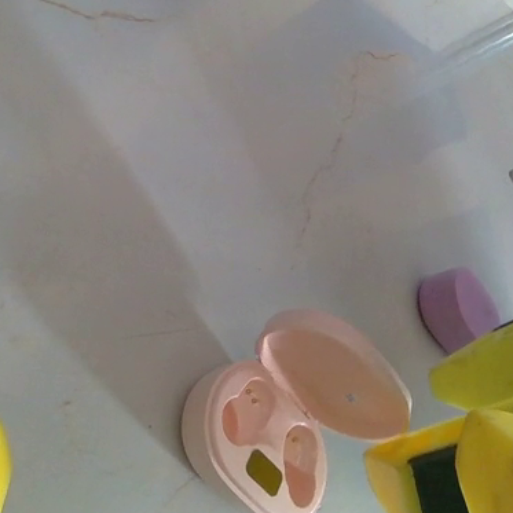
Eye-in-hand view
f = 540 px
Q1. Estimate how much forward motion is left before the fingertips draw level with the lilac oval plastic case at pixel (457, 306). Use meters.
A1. 0.172 m along the approach axis.

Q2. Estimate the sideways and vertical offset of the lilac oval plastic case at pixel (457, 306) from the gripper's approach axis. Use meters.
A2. Move the gripper 0.120 m to the right and 0.083 m down.

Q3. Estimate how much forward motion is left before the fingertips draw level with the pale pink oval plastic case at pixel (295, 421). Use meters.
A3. 0.069 m along the approach axis.

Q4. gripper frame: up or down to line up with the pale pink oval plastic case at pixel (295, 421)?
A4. The gripper should go down.

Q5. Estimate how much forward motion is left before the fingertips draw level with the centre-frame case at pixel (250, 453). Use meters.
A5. 0.052 m along the approach axis.

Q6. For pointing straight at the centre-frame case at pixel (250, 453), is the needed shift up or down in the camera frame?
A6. It's down.

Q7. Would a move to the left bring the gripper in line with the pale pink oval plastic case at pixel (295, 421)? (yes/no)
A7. no

